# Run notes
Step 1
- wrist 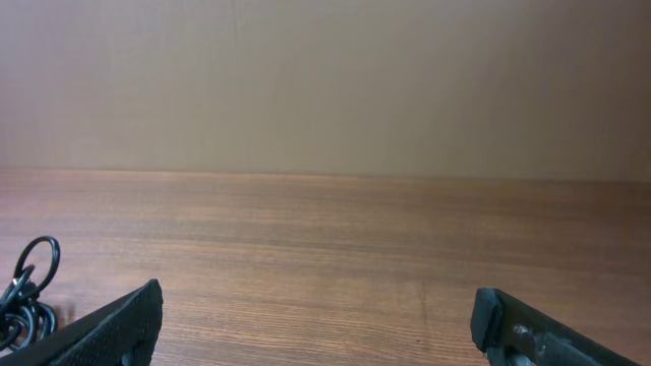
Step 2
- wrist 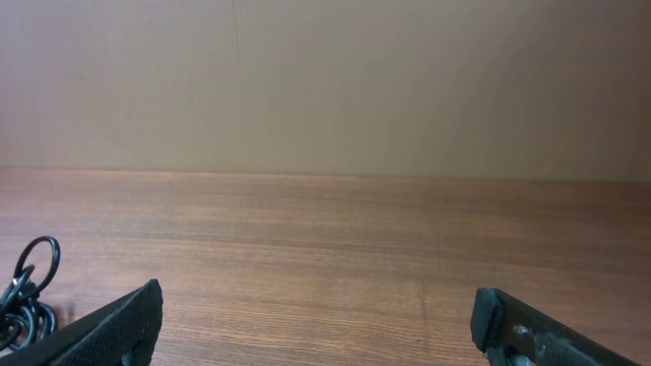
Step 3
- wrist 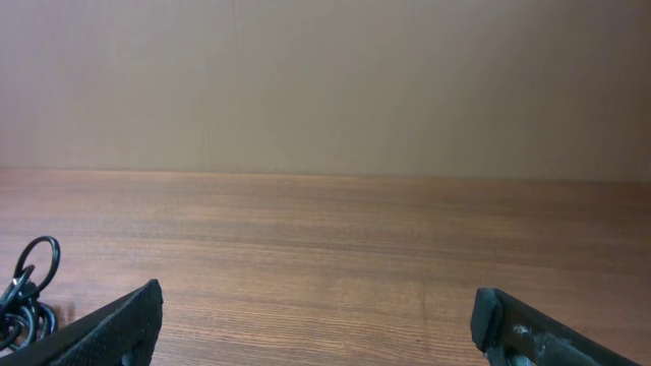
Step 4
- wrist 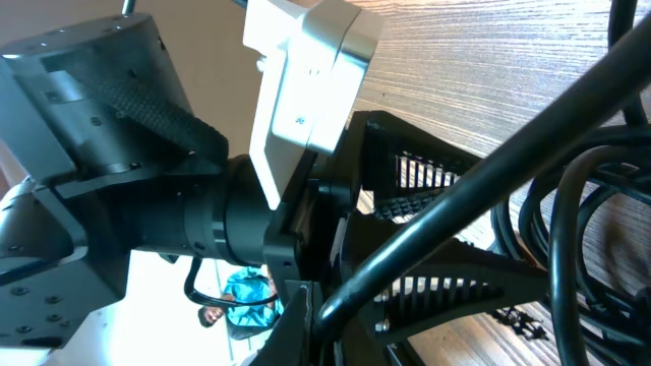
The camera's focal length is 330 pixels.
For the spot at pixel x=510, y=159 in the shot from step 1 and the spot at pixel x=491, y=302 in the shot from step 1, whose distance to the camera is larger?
The spot at pixel x=510, y=159 in the shot from step 1.
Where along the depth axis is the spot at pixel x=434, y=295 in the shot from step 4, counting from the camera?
0.126 meters.
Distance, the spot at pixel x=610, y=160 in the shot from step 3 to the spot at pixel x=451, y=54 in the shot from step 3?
0.341 meters.
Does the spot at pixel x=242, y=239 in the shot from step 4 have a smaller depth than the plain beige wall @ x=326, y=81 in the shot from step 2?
Yes.
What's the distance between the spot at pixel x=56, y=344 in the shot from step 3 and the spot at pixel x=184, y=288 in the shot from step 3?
0.336 meters.
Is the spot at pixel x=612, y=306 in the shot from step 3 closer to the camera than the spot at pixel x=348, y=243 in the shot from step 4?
No.
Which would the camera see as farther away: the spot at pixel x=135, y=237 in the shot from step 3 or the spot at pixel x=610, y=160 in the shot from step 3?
The spot at pixel x=610, y=160 in the shot from step 3.
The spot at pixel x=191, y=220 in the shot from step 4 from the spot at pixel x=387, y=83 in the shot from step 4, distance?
0.262 meters.
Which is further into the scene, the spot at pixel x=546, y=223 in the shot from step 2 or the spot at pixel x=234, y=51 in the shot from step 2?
The spot at pixel x=234, y=51 in the shot from step 2.
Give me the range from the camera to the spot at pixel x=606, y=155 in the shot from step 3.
0.564 meters.
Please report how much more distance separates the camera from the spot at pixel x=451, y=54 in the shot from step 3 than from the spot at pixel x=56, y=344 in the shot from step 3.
0.465 meters.
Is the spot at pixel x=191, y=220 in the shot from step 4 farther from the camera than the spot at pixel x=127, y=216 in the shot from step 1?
No.
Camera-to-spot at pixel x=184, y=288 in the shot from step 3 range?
0.367 meters.
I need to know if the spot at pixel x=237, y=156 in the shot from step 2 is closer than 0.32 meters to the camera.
No.
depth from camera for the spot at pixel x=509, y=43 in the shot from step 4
0.212 meters.
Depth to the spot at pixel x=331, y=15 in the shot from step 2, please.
0.522 meters.
